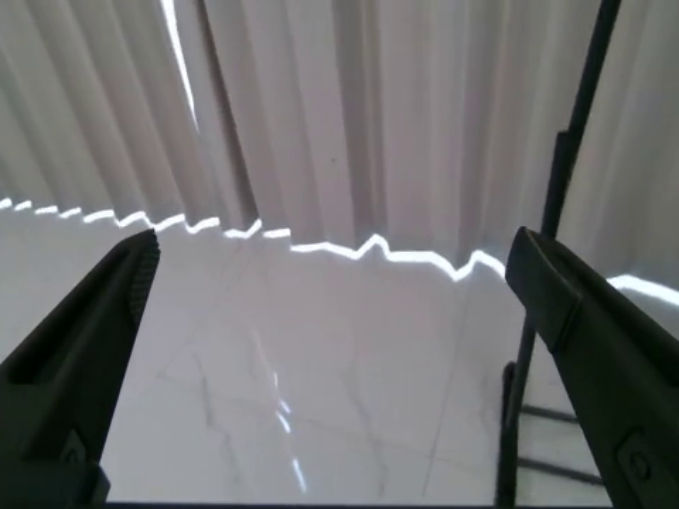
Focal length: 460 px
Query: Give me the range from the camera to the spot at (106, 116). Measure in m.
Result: 1.58 m.
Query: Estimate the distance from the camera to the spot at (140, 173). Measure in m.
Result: 1.72 m.
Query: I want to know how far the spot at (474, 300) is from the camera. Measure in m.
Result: 1.43 m.
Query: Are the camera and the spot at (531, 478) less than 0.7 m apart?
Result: No.
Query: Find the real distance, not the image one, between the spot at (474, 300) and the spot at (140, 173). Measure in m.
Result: 1.30 m.
